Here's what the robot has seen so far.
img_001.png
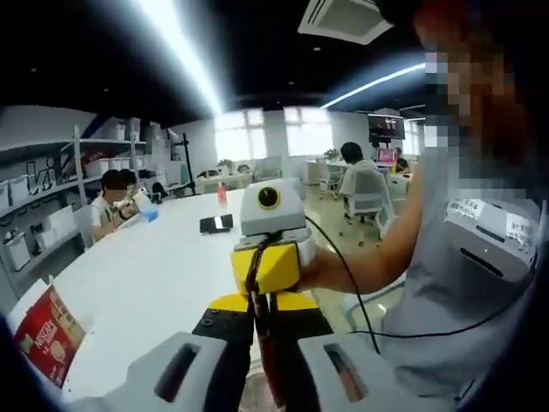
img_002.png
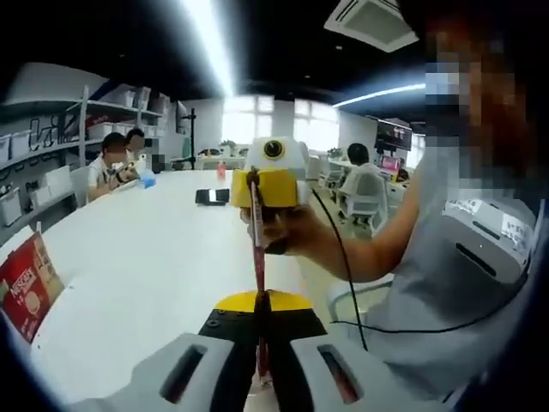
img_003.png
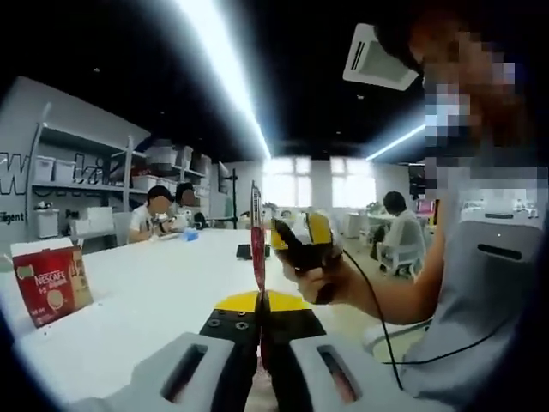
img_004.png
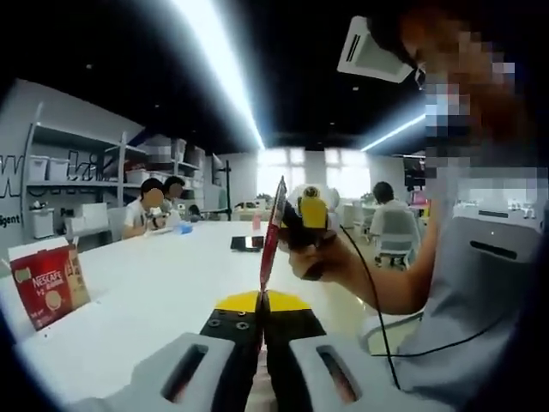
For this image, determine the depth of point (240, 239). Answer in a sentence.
The range from the camera to point (240, 239) is 0.92 metres.
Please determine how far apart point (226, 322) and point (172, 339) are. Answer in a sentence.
The distance from point (226, 322) to point (172, 339) is 0.32 metres.
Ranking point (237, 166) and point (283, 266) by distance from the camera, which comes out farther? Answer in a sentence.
Of point (237, 166) and point (283, 266), the camera is farther from point (237, 166).
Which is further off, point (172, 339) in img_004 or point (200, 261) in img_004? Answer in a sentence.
Checking point (172, 339) in img_004 against point (200, 261) in img_004, the farther from the camera turns out to be point (200, 261) in img_004.
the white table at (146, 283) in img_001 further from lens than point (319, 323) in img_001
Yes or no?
yes
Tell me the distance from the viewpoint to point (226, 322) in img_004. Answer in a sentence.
Point (226, 322) in img_004 appears at a camera distance of 0.07 metres.
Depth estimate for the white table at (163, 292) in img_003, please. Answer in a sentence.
From the look of it, the white table at (163, 292) in img_003 is 0.45 metres from the camera.
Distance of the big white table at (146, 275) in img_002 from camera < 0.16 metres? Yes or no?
no
